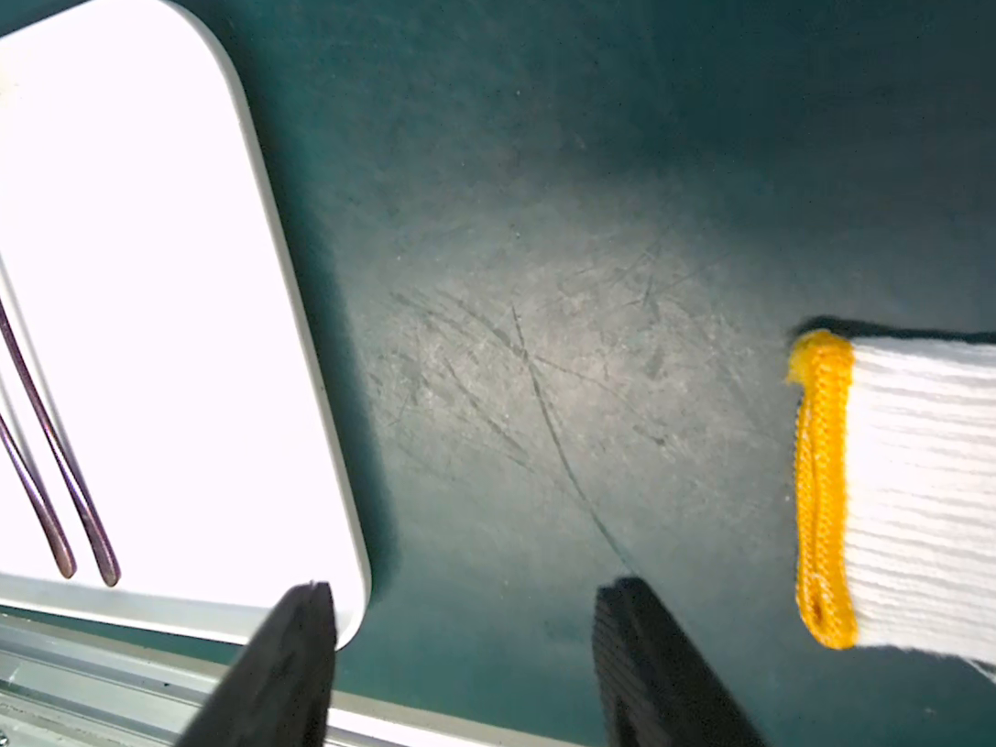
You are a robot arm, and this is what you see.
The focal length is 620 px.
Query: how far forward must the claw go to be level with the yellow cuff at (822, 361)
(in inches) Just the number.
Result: 2.5
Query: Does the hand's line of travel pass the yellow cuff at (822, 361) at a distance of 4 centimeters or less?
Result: No.
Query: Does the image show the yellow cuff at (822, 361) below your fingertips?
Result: No.
